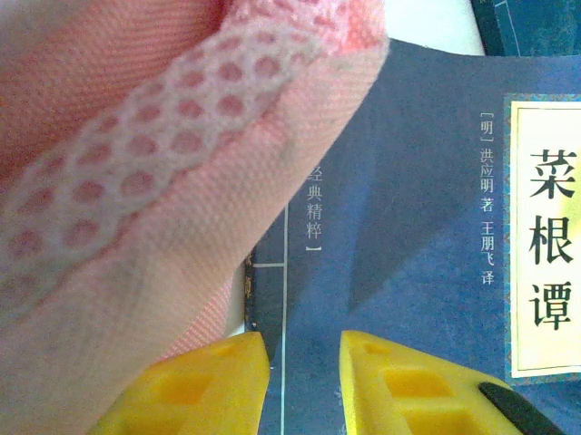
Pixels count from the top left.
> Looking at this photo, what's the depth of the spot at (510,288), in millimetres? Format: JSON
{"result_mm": 115}
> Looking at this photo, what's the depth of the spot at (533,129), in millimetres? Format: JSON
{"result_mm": 115}
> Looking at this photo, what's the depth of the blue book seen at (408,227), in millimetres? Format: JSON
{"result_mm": 107}
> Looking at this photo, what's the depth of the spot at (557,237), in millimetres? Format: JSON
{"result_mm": 119}
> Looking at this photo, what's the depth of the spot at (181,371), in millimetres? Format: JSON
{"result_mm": 71}
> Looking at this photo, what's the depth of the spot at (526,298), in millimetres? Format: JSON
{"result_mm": 117}
